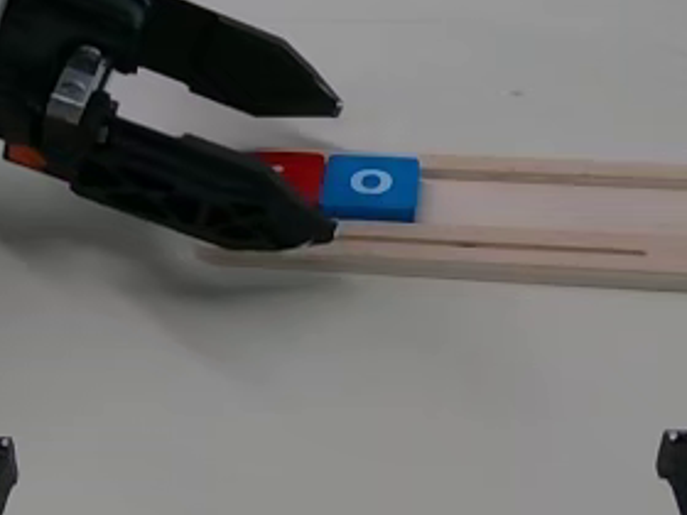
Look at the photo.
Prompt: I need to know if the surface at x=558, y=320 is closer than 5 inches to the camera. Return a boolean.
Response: False

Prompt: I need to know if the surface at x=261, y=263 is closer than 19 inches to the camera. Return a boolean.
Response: True

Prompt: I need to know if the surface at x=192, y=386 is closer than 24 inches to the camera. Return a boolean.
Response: True

